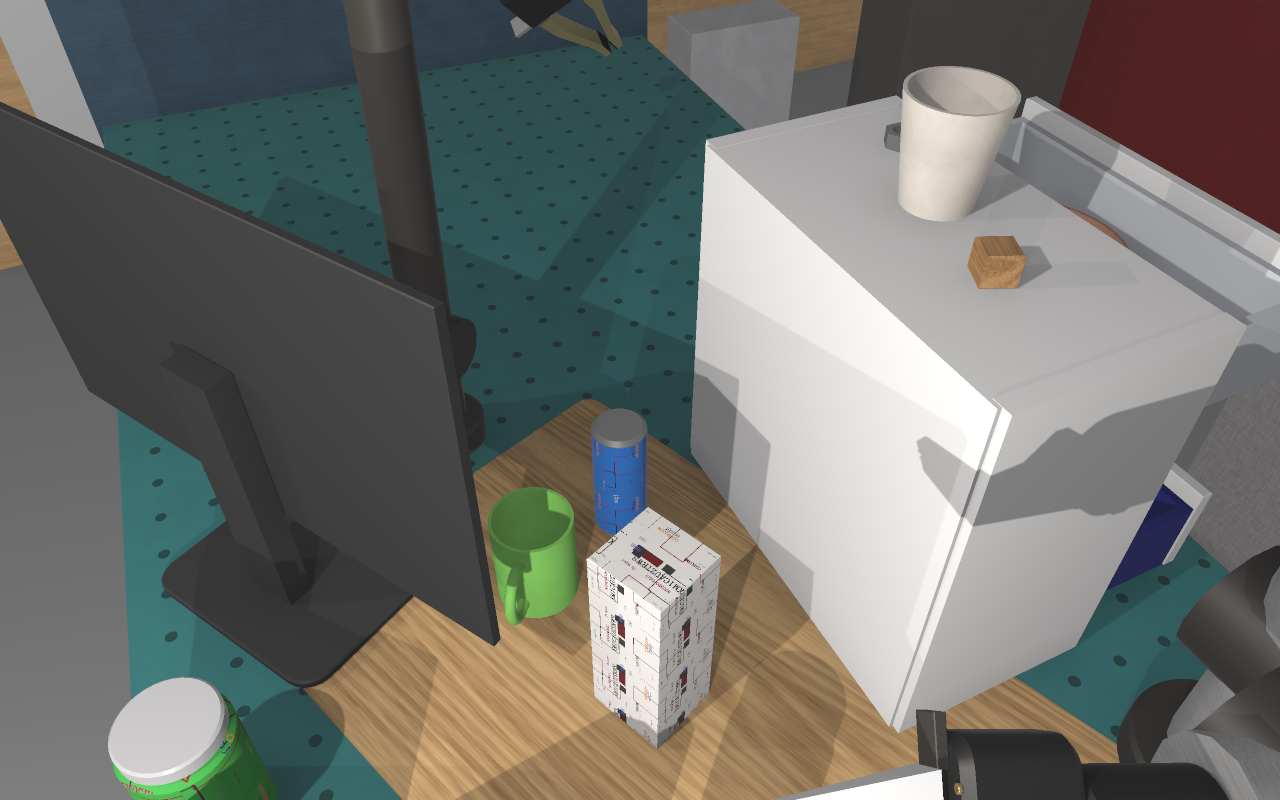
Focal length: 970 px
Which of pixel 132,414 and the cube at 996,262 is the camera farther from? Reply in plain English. I think pixel 132,414.
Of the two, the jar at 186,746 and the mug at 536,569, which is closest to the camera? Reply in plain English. Looks like the jar.
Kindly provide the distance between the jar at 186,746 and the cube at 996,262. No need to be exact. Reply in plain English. About 641 mm, straight-line.
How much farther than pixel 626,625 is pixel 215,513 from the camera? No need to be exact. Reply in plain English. Just about 275 mm.
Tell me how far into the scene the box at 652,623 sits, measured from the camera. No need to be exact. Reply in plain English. Estimated at 698 mm.
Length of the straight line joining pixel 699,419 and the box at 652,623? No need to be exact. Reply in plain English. Looks like 352 mm.
